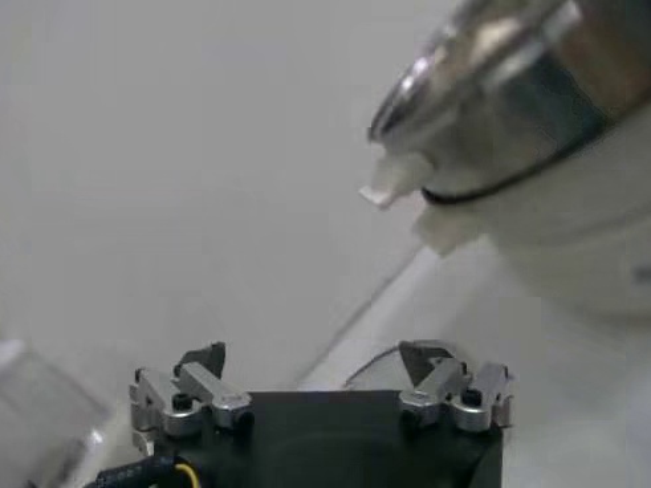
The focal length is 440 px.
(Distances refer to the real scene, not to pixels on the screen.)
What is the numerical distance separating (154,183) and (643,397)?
60.4 cm

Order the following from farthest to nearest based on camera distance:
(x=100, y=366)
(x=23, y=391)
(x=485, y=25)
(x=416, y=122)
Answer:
(x=100, y=366) → (x=23, y=391) → (x=485, y=25) → (x=416, y=122)

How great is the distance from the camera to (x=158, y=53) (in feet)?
1.996

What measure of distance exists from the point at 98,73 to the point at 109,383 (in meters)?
0.480

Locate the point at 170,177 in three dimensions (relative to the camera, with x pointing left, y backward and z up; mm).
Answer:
(233, -637, 100)

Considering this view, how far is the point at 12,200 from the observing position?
2.010 feet

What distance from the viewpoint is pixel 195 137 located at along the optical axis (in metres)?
0.633

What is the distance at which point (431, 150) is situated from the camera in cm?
29.1

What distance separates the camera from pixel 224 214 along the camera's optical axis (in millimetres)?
656

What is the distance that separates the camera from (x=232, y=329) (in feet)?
2.254

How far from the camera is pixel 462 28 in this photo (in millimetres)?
435

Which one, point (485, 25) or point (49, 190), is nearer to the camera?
point (485, 25)

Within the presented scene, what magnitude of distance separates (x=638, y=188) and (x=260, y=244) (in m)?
0.503

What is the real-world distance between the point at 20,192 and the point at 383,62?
57.4cm

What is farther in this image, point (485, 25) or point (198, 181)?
point (198, 181)

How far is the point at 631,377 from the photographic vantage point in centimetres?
29.8

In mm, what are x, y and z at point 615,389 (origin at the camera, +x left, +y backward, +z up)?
(-191, -300, -96)

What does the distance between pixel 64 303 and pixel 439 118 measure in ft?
2.080

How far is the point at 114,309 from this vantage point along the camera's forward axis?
659mm

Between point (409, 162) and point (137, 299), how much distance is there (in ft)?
1.701

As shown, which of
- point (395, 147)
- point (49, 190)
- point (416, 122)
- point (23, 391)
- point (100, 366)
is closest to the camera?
point (416, 122)

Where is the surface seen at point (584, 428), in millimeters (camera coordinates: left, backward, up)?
(-170, -298, -122)

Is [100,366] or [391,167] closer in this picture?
[391,167]
